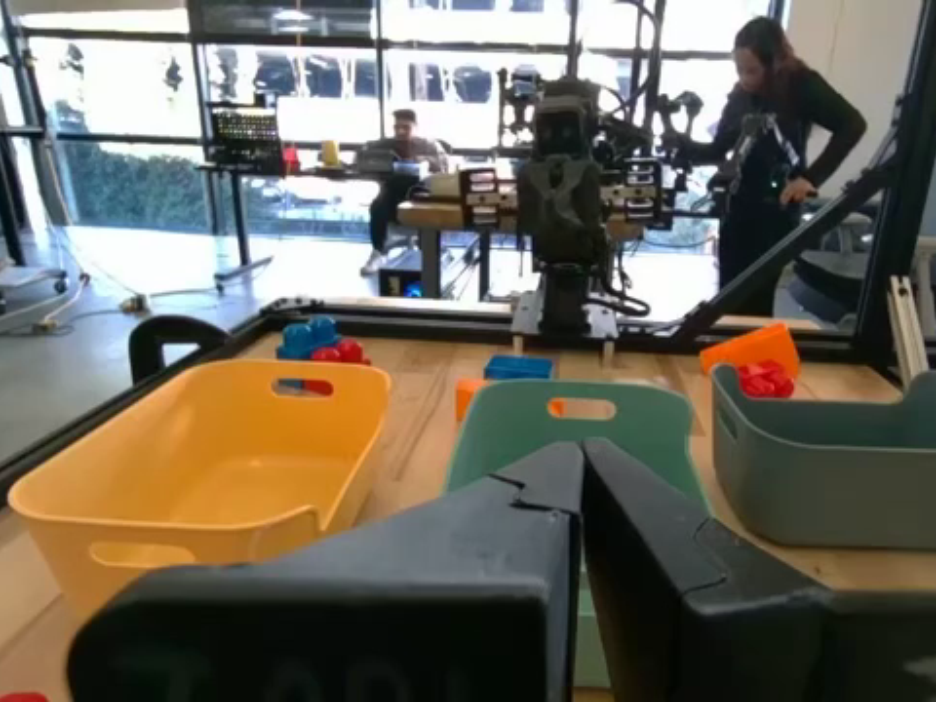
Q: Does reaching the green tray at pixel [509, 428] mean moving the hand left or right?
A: Left, as far as I can tell.
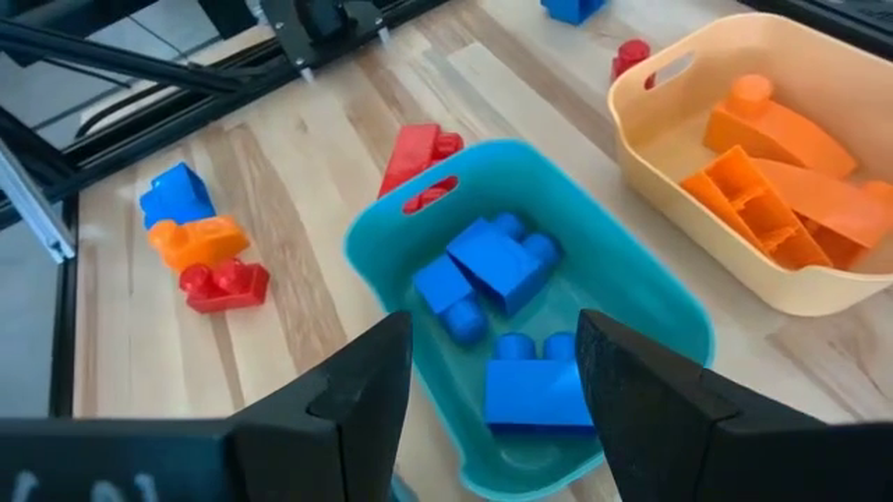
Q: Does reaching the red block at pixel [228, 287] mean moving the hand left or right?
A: Left, as far as I can tell.
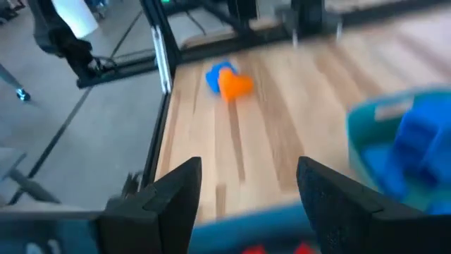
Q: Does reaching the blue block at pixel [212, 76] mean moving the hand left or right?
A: Left, as far as I can tell.
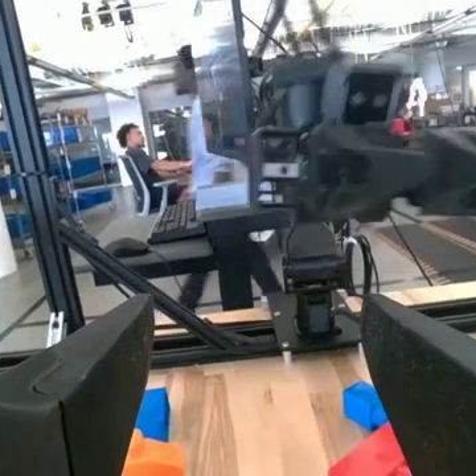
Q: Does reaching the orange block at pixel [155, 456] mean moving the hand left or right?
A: Left, as far as I can tell.
